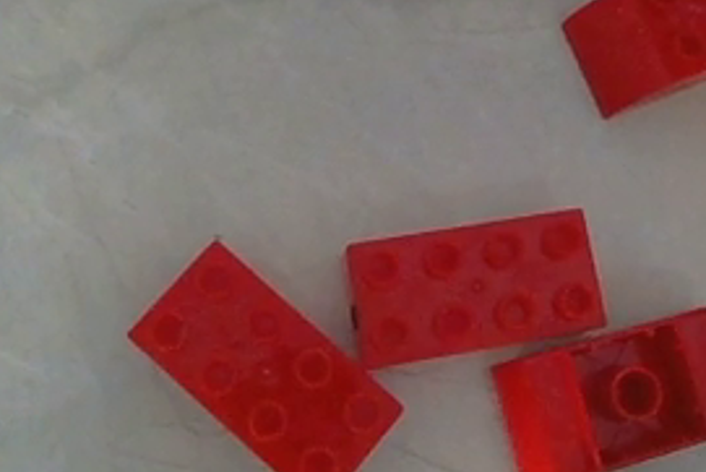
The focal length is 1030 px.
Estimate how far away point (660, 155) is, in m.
0.30
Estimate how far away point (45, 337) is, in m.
0.26
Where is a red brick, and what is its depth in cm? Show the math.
Position in the image: (475, 290)
Edges: (349, 309), (596, 268)
Apparent span = √((596 - 349)² + (309 - 268)²) = 250 px
True span ≈ 6.5 cm
Depth = focal length · true span / apparent span = 1030 · 6.5 / 250 = 26.8 cm
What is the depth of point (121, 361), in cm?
26.2
